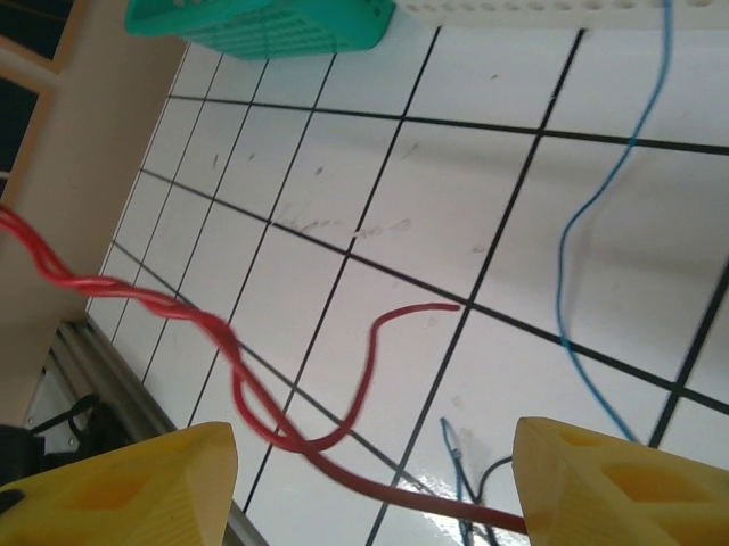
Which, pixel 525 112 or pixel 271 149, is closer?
pixel 525 112

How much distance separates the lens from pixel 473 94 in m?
0.273

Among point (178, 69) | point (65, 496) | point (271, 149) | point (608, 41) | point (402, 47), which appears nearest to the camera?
point (65, 496)

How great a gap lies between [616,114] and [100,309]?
1.885 ft

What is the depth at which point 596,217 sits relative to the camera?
213mm

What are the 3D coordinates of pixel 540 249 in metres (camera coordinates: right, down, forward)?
(0.089, -0.014, 0.226)

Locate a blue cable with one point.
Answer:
(564, 243)

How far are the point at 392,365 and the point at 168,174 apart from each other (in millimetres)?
391

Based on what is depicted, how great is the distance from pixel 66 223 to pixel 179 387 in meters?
0.347

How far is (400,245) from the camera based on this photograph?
28.3cm

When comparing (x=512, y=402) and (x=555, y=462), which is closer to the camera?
(x=555, y=462)

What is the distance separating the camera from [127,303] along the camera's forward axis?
514 mm

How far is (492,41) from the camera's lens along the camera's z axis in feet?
0.895

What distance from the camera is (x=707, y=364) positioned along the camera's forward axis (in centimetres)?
17.4

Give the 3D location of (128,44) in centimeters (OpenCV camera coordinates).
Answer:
(-31.2, -30.8, 58.9)

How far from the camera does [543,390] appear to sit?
0.210m

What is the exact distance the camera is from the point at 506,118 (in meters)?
0.255

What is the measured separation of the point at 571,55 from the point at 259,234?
0.847 feet
